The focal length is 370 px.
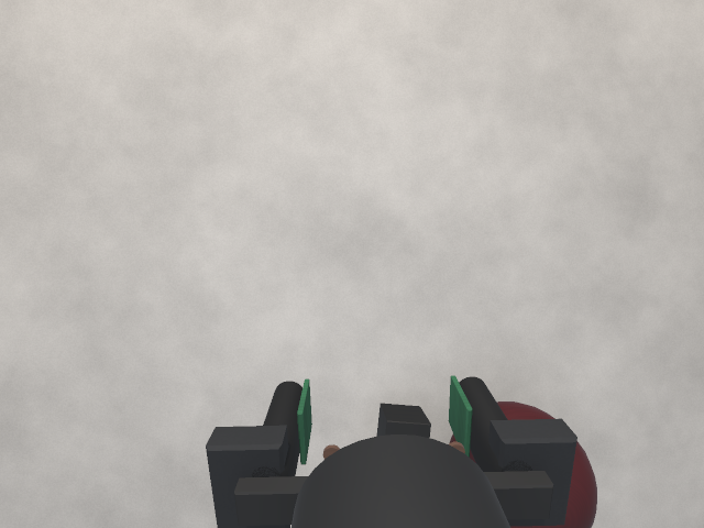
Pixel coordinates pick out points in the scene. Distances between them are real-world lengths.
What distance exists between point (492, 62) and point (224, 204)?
0.172 meters

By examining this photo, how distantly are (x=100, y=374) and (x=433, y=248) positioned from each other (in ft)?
0.641

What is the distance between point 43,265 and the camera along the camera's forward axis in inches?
7.65

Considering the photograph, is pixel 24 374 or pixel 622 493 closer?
pixel 24 374

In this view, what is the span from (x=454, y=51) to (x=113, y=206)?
0.680 ft

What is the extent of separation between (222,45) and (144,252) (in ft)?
0.394

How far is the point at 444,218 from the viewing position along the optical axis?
20.9 centimetres

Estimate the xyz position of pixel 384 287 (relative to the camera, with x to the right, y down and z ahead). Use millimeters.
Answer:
(18, 13, 207)

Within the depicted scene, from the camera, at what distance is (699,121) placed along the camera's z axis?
0.718ft

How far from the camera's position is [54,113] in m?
0.193

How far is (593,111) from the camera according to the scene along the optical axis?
0.703 ft

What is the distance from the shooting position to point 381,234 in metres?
0.207

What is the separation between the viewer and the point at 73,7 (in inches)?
7.60

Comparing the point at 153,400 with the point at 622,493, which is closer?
the point at 153,400

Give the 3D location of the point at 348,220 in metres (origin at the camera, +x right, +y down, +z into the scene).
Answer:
(-0.002, -0.024, 0.205)

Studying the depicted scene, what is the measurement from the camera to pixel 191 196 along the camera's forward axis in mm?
199
